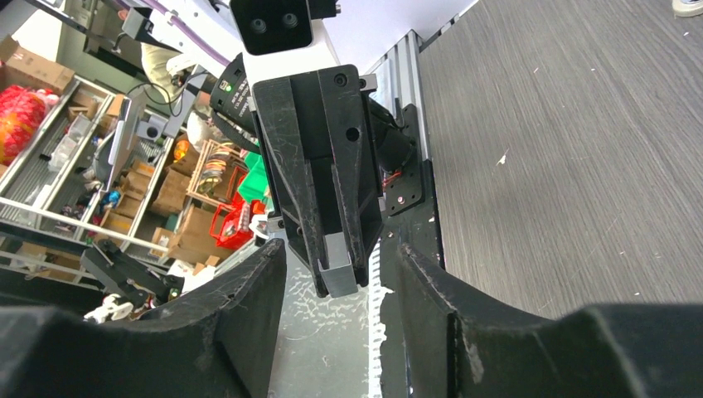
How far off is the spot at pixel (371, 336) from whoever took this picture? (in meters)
0.477 m
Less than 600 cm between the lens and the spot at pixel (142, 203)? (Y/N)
Y
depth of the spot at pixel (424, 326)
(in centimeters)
9.3 cm
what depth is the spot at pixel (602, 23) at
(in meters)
0.389 m
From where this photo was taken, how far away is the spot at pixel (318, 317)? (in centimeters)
58.9 cm
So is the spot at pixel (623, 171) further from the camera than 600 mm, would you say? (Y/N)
N
